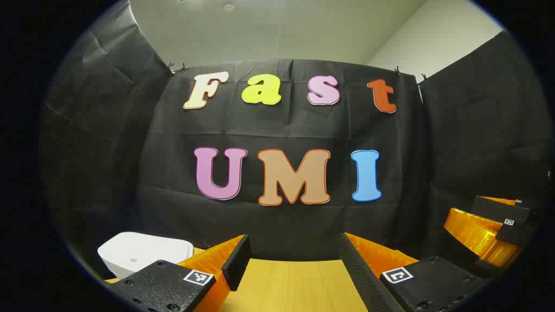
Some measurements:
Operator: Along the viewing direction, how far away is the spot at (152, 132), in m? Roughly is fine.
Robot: around 0.90 meters
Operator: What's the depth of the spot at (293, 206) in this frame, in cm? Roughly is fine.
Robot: around 77 centimeters
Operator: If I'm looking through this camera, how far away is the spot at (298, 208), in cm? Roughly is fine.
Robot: around 76 centimeters
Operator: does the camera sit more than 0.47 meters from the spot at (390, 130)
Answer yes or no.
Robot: yes
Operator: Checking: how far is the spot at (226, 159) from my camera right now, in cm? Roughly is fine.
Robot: around 84 centimeters
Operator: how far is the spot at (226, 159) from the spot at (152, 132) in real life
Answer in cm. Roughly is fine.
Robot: around 60 centimeters
